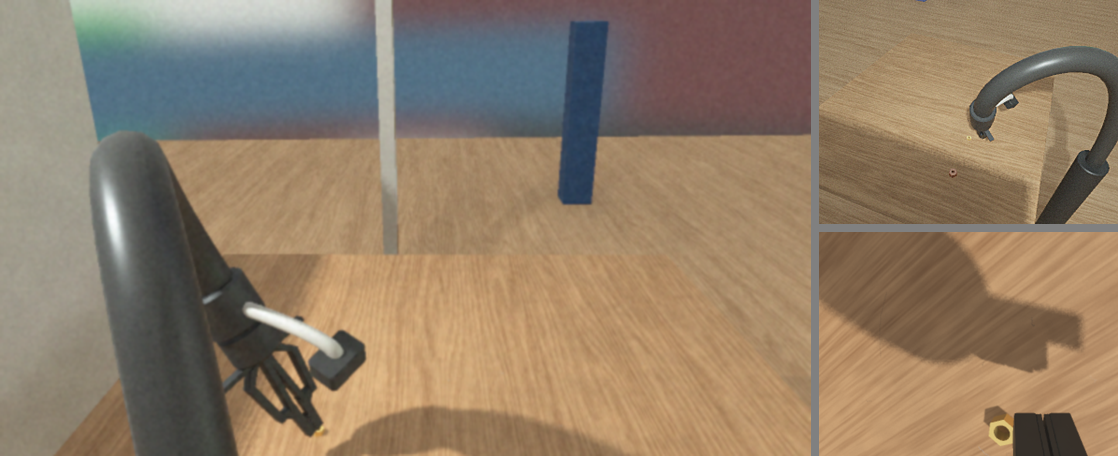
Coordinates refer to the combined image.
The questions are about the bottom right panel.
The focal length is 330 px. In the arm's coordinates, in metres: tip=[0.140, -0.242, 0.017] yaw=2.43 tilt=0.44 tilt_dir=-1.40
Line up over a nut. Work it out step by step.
Nut: at (998, 433)
Spot straight below the gripper: (1052, 391)
Offset right in the image ≈ -0.025 m
Offset up in the image ≈ -0.027 m
Image right, in the arm's axes = (cos(yaw), sin(yaw)) = (cos(2.43), sin(2.43)) = (-0.757, 0.653)
Image up, in the arm's axes = (-sin(yaw), cos(yaw)) = (-0.653, -0.757)
Move = offset right · image right + offset up · image up = -0.025 · (-0.757, 0.653) + (-0.027) · (-0.653, -0.757) = (0.037, 0.004) m
Target = tip + move = (0.140, -0.242) + (0.037, 0.004) = (0.177, -0.238) m
Distance to move = √(0.037² + 0.004²) = 0.037 m
Lined up before the move (within 0.02 m)? 0.037 ≥ 0.02, so no
